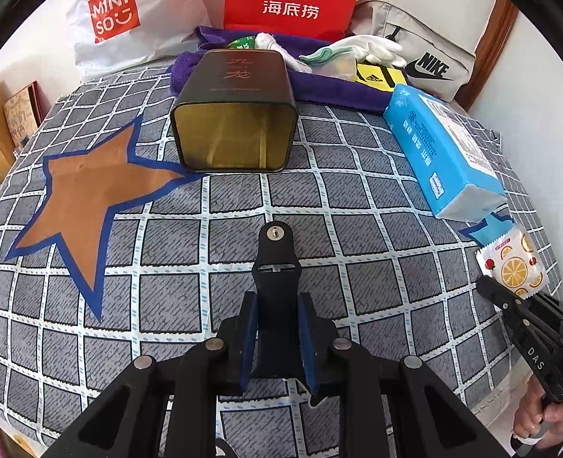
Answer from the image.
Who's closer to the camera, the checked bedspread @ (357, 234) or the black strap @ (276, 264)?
the black strap
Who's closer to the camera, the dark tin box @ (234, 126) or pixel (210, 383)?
pixel (210, 383)
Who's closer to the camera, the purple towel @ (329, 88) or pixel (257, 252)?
pixel (257, 252)
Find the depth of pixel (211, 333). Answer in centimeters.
11.3 cm
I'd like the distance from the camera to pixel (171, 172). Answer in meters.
0.163 m
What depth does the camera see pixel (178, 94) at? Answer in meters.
0.209 m
